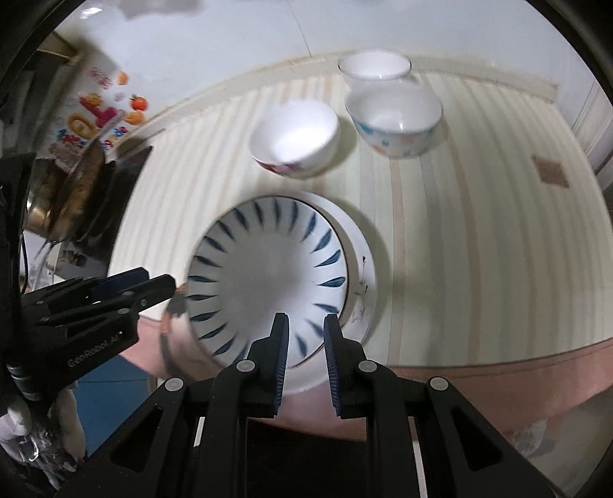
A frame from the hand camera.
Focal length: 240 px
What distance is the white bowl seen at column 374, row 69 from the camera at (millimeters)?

242 mm

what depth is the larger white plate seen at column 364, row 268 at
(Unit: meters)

0.195 m

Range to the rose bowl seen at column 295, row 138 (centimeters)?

30.4 cm

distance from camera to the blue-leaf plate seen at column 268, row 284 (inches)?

9.2 in

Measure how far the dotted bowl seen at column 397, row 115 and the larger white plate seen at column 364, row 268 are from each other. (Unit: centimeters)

22.5 cm

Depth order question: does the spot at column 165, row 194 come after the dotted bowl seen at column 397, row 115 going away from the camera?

yes

